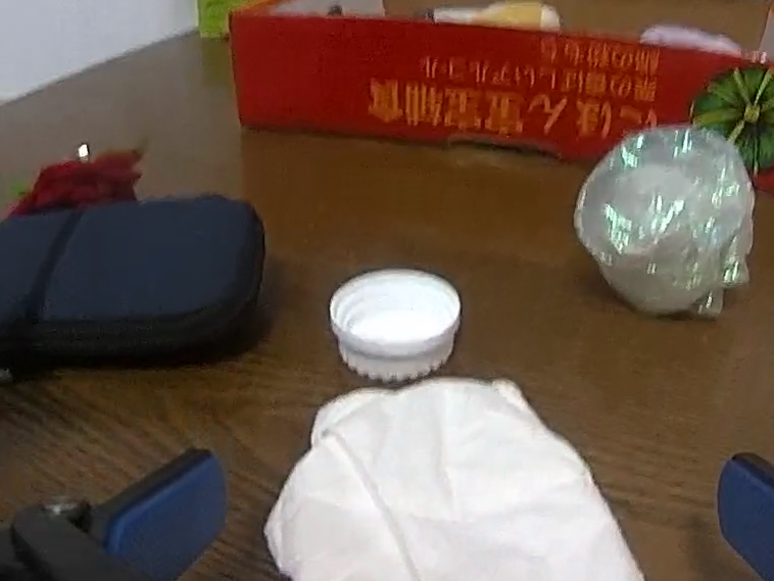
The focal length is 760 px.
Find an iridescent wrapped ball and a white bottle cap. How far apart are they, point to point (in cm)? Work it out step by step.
Iridescent wrapped ball: pixel (663, 223), depth ≈ 24.3 cm
White bottle cap: pixel (394, 325), depth ≈ 23.4 cm
Offset across the image ≈ 9.2 cm
Depth offset = 24.3 - 23.4 = 0.9 cm
Distance = √(offset across the image² + depth offset²) = √(9.2² + 0.9²) = 9.2 cm
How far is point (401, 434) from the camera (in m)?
0.195
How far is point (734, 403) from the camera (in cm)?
22.8
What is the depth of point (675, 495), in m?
0.195
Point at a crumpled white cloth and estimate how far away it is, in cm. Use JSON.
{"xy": [453, 524], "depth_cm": 16.8}
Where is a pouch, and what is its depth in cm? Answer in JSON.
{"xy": [96, 284], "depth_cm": 22.5}
